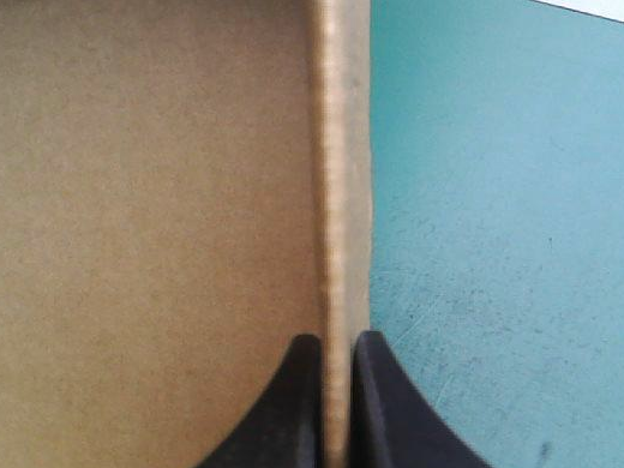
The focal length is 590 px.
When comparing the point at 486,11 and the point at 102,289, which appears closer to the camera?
the point at 102,289

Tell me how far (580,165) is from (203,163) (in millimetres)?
371

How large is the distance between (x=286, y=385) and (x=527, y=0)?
526mm

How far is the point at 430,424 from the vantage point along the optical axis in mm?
86

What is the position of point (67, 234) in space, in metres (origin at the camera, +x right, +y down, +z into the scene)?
(-0.075, 0.000, 0.186)

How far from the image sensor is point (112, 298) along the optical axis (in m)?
0.188

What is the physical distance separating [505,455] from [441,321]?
9.5 cm

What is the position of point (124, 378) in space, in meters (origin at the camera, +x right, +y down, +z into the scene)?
(-0.060, 0.046, 0.193)

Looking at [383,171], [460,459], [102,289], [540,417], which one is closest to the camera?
[460,459]

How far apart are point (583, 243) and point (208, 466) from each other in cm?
41.5

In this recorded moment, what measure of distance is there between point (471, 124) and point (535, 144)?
53 millimetres

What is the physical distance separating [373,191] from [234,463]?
15.95 inches

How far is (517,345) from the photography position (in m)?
0.410

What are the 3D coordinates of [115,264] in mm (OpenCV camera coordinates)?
(-60, 9, 185)

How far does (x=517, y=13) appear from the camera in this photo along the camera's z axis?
20.51 inches

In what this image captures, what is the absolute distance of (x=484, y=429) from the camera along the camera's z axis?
0.393m

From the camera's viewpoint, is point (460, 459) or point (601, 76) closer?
point (460, 459)

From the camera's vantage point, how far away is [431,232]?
1.480ft

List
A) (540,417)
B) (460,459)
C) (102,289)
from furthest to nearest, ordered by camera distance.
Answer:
(540,417), (102,289), (460,459)

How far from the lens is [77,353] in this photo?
0.194 meters

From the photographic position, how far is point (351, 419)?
0.334 feet

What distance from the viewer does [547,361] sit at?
0.403m

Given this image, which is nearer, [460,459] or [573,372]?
[460,459]
